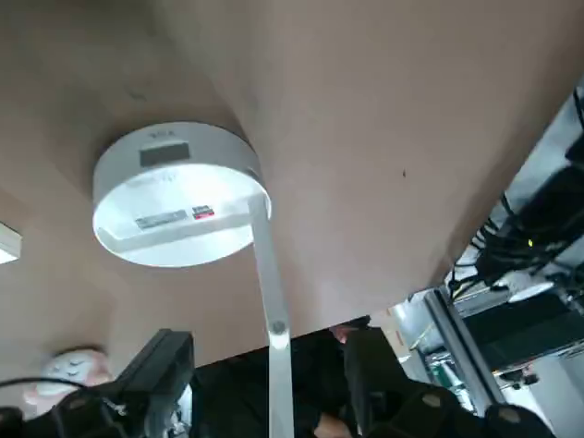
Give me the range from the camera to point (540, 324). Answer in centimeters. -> Somewhere near 408.8 cm.
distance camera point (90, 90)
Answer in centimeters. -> Roughly 18.8 cm.
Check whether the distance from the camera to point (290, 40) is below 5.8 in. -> No
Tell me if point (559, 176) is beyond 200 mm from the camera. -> Yes
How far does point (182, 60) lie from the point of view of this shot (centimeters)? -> 18.9 cm or so.
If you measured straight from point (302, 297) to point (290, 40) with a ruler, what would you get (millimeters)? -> Best guess: 389 mm.
